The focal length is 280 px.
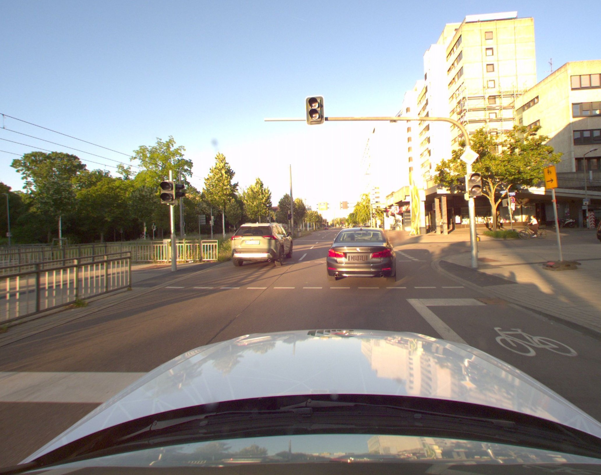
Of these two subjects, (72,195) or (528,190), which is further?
(528,190)

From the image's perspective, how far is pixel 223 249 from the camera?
15.8 metres

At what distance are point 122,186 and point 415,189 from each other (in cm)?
5557

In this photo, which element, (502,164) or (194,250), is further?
(502,164)

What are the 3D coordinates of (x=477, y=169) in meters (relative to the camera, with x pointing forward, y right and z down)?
(22.67, 15.20, -5.77)

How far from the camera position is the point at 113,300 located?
650cm

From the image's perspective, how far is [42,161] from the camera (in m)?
75.9

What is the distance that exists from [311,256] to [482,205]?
35.2m

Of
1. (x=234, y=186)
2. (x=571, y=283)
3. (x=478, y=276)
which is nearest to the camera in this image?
(x=571, y=283)

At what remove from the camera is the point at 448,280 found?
24.2 ft

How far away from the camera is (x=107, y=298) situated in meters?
6.61

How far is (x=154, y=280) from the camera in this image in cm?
870

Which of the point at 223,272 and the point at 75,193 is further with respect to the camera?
the point at 75,193

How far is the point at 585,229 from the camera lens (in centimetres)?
2425

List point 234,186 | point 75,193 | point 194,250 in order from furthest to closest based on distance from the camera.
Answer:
point 75,193 > point 234,186 > point 194,250

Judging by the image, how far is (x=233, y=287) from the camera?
738 centimetres

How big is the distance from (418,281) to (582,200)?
112ft

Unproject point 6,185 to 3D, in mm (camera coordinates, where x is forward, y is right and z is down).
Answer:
(61757, -58080, -10413)

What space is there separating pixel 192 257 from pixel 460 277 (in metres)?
10.8

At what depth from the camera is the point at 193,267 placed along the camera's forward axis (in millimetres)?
11175

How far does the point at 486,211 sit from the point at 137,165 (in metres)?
71.1

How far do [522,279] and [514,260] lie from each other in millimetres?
3403

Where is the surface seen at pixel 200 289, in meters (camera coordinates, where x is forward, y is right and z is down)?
(7.19, -2.37, 1.23)
